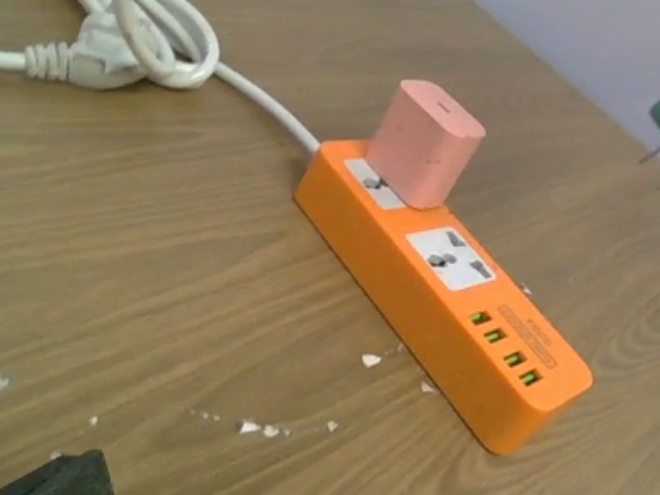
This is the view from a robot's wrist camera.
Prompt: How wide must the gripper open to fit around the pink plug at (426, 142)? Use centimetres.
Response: 4.2

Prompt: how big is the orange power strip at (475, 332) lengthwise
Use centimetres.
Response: 15.4

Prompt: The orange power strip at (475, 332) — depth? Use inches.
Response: 10.3

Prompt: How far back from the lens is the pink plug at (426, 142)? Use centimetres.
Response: 29.0

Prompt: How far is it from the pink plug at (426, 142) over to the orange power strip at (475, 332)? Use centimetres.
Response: 8.6

